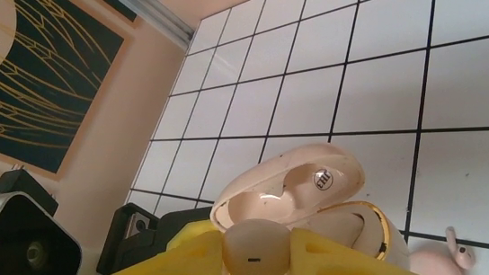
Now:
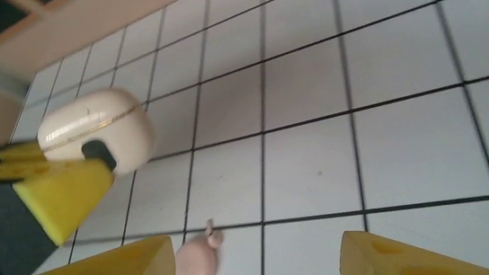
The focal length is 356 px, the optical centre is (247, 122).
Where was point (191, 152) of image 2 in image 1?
[415, 133]
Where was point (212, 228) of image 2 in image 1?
[456, 240]
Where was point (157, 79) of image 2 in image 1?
[360, 38]
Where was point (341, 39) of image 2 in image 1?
out of view
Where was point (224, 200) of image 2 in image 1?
[475, 208]
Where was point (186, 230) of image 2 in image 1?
[410, 231]
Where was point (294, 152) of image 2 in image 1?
out of view
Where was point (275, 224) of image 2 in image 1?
out of view
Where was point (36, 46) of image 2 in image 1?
out of view
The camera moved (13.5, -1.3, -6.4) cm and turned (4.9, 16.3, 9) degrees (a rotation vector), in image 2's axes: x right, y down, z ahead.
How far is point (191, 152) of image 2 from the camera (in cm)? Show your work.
Same point in image 1: (415, 133)
Lens distortion: small
Corrected for the turn = (415, 133) rotated by (-4.9, -16.3, -9) degrees = (306, 145)
Disparity in x = 306 - 191 = 115 px
Pixels from centre = 306 - 247 = 59 px
Depth = (focal length * move right - pixels from centre * move ahead) / disparity = (356 * 13.5 - 59 * (-6.4)) / 115 = (4806 - (-377.6)) / 115 = 5183.6 / 115 = 45.1 cm
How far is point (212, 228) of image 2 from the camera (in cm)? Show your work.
Same point in image 1: (456, 240)
Lens distortion: small
Corrected for the turn = (456, 240) rotated by (-4.9, -16.3, -9) degrees = (356, 235)
Disparity in x = 356 - 212 = 144 px
Pixels from centre = 356 - 247 = 109 px
Depth = (focal length * move right - pixels from centre * move ahead) / disparity = (356 * 13.5 - 109 * (-6.4)) / 144 = (4806 - (-697.6)) / 144 = 5503.6 / 144 = 38.2 cm
